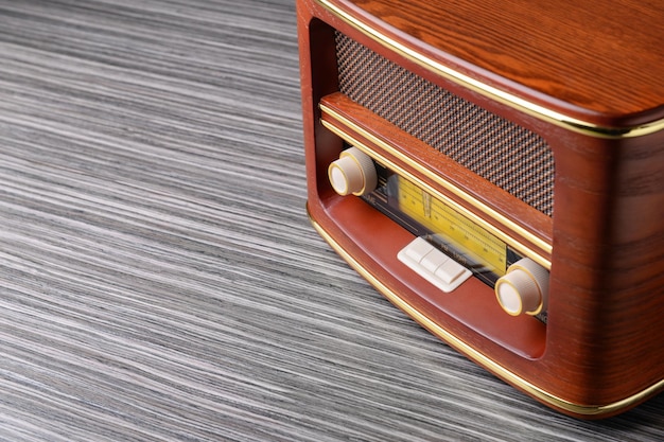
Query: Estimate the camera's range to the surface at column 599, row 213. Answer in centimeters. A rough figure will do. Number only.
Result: 90
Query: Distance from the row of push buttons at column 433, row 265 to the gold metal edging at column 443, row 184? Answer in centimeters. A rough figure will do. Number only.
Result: 8
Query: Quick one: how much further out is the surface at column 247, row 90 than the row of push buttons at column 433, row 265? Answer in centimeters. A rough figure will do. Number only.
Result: 34
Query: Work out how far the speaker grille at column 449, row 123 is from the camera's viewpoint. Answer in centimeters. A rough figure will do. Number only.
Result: 101
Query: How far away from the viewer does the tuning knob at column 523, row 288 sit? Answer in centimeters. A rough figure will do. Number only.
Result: 98
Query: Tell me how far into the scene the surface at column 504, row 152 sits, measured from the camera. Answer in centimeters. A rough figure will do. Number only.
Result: 97
